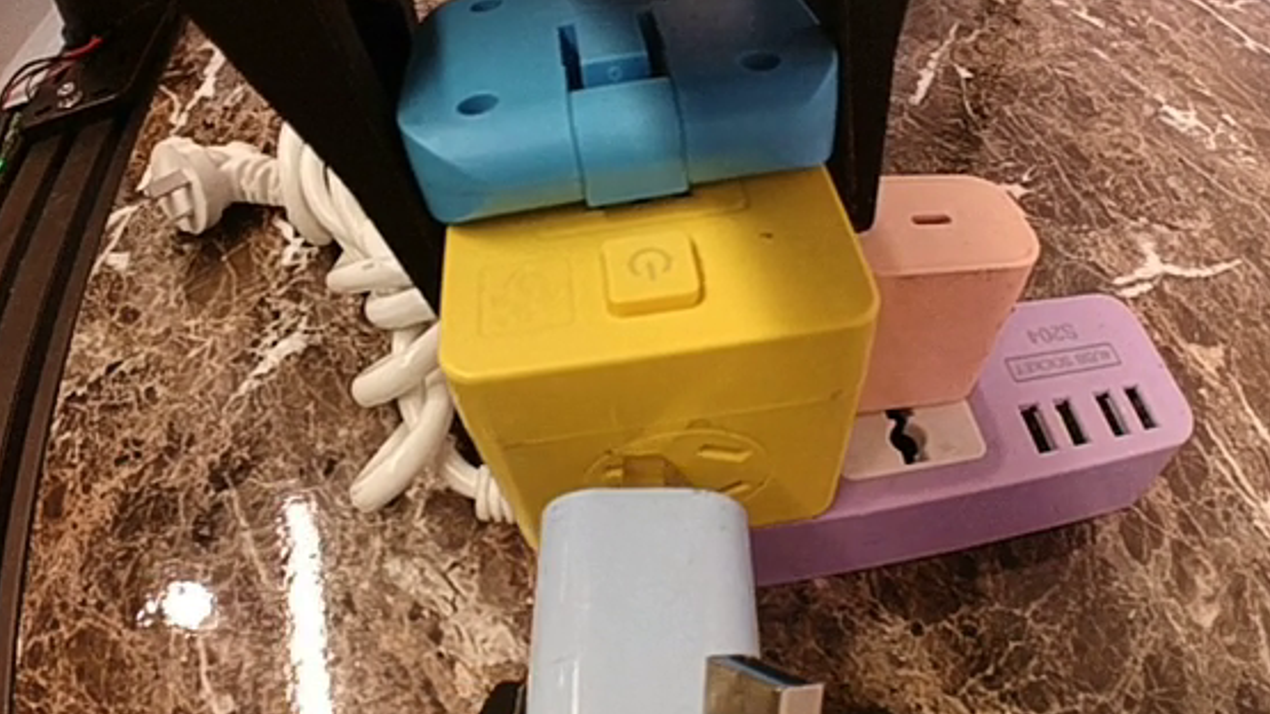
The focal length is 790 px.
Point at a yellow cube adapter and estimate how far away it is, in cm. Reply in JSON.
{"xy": [683, 335], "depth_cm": 9.9}
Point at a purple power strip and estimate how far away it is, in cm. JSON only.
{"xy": [1081, 410], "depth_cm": 15.8}
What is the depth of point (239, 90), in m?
0.309
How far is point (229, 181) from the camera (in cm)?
24.0
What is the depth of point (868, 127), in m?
0.115
